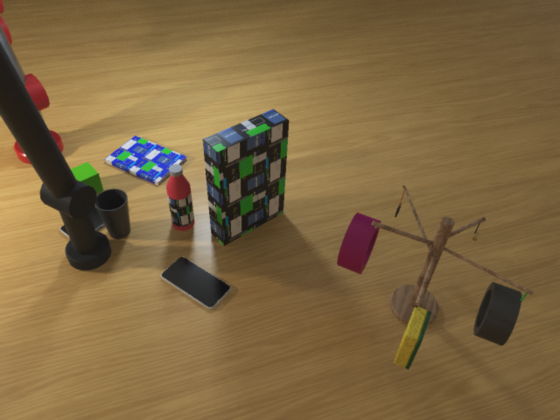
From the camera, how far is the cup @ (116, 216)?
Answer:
113.7 centimeters
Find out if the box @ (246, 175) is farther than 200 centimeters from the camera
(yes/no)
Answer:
no
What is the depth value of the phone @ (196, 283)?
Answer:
110.6 centimeters
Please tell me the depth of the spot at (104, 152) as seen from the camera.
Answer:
143.4 centimeters
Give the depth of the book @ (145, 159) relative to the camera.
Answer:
139.9 centimeters
